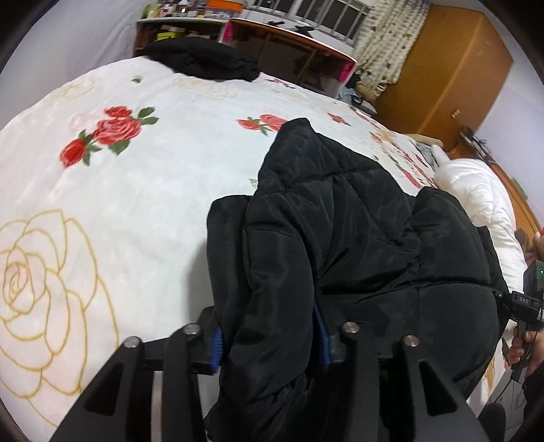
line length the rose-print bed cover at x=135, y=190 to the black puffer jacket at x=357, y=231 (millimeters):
207
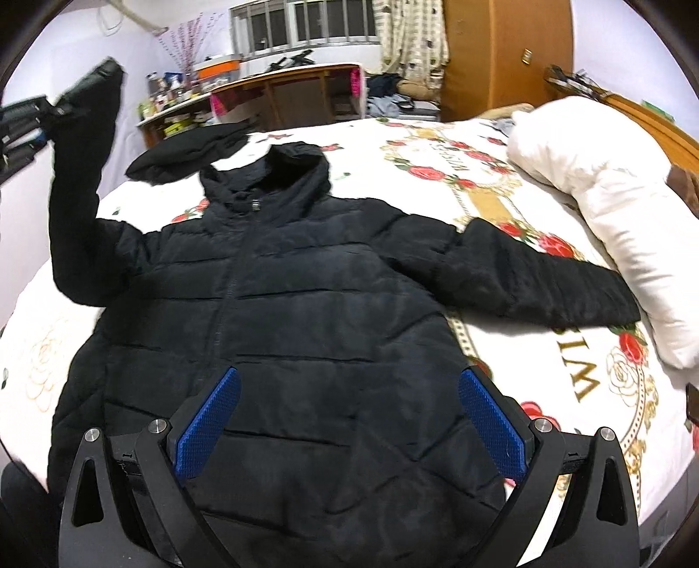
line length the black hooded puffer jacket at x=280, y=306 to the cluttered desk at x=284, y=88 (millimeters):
1713
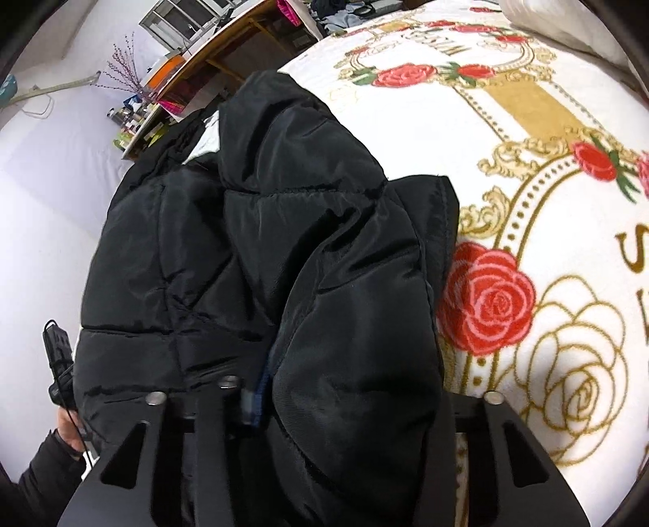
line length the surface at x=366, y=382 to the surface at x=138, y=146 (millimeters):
2086
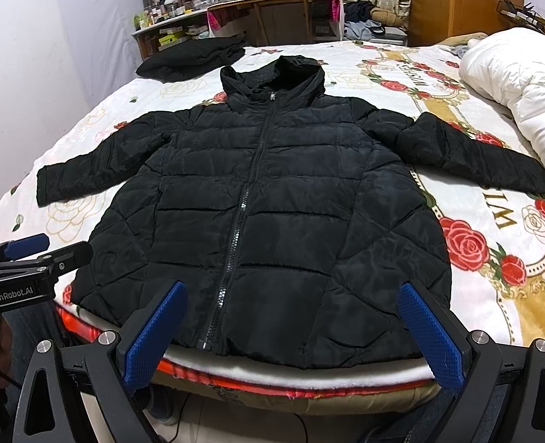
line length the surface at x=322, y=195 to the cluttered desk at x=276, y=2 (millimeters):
1591
